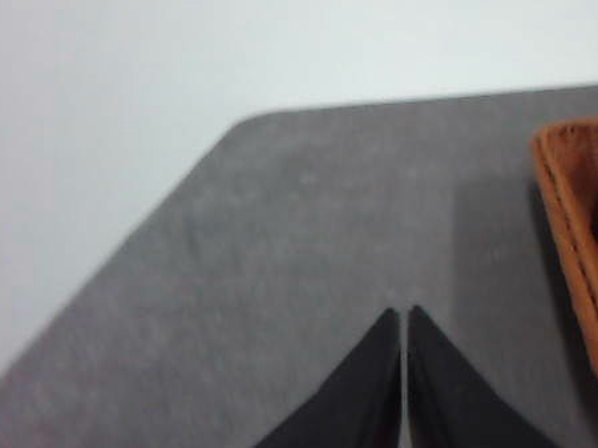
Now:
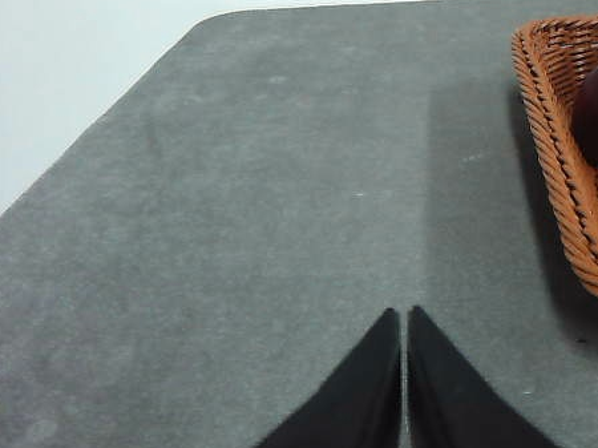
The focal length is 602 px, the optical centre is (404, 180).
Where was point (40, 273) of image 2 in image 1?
[88, 378]
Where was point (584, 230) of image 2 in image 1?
out of view
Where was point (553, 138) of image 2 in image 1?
[573, 244]
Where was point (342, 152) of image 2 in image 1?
[371, 251]
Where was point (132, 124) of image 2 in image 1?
[173, 226]
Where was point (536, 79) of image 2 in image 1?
[554, 183]
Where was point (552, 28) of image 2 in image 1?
[568, 131]
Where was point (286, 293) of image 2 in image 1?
hidden
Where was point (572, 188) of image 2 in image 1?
[593, 296]
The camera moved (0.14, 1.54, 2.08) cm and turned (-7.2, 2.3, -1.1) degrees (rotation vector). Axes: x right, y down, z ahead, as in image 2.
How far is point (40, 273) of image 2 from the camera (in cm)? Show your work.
Match in image 1: (88, 378)
Lens distortion: small
With the camera's turn undone = (88, 378) rotated by (7.2, -2.3, 1.1) degrees = (64, 294)
Parallax in x = 64 − 40 = 24 px
Pixels from centre = 64 − 404 = -340 px
Depth = (focal length × move right − pixels from centre × move ahead) ÷ parallax = (602 × 0.14 − (-340) × 2.08) ÷ 24 = (84.28 − (-707.2)) ÷ 24 = 791.48 ÷ 24 = 33.0 cm
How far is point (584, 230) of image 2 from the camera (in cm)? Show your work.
Match in image 1: out of view, so can't triangulate
Estimated depth ≈ 23.3 cm
